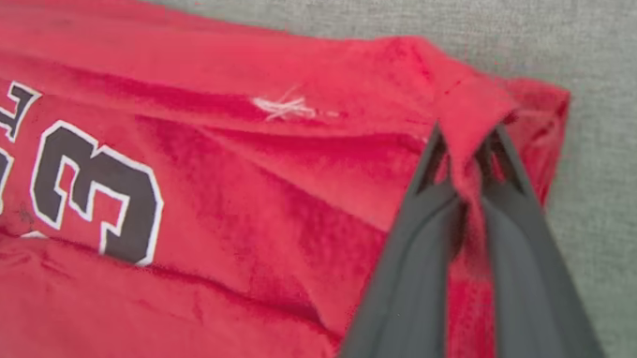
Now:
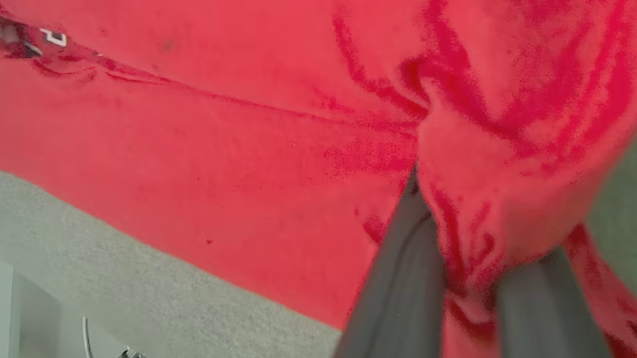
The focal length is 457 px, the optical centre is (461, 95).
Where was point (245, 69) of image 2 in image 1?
[170, 288]
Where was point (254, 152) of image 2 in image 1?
[170, 357]
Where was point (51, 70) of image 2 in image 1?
out of view
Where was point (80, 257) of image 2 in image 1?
out of view
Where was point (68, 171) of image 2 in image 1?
out of view
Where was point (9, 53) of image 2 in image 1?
out of view
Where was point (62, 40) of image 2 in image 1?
out of view
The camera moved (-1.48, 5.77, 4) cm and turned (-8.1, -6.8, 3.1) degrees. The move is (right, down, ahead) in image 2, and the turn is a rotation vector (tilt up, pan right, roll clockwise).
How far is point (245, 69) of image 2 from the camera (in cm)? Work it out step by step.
In image 1: (170, 288)
Lens distortion: too large to triangulate
Depth: about 13.8 cm
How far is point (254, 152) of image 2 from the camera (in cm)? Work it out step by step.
In image 1: (170, 357)
Lens distortion: too large to triangulate
Depth: about 14.3 cm
